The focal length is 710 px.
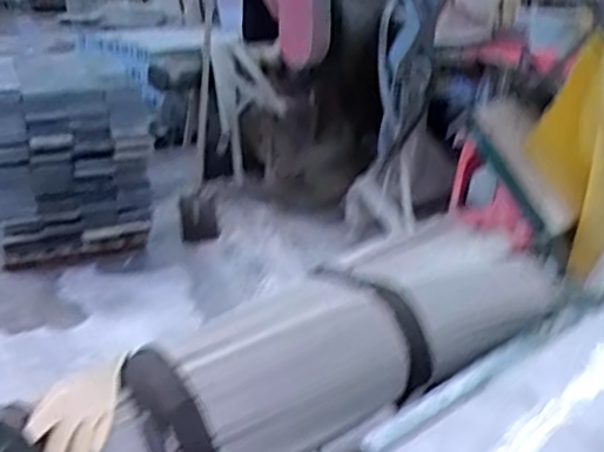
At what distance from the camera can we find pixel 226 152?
8.601 feet

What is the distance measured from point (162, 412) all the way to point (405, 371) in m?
0.354

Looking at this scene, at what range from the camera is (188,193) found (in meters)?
2.478

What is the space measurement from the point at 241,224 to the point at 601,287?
1.437 metres

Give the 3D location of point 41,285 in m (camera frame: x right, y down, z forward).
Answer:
(-0.718, 0.165, 1.964)

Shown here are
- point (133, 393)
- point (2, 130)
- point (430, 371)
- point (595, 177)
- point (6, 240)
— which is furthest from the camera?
point (6, 240)

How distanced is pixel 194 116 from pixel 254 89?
0.272 meters

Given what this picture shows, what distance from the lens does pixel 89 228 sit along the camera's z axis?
209.3cm

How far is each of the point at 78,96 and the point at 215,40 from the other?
0.979m

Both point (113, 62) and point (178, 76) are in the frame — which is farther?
point (178, 76)

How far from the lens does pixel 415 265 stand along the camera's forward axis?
1.189 meters

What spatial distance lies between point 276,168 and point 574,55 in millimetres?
1533

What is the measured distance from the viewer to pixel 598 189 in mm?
1311

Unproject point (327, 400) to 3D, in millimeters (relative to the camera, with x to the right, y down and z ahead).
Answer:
(35, 244, 990)

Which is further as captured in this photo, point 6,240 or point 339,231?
point 339,231

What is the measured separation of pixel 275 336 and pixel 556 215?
60.5 cm

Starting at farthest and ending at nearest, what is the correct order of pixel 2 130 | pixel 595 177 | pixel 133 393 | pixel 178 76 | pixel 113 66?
pixel 178 76 > pixel 113 66 > pixel 2 130 > pixel 595 177 > pixel 133 393

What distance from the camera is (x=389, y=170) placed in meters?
2.490

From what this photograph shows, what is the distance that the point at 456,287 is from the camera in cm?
115.0

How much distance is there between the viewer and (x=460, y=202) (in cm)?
209.0

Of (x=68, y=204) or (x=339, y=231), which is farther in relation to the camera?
(x=339, y=231)

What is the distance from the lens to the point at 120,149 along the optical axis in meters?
2.023

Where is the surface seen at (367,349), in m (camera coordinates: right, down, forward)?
(0.093, 0.175, 1.008)
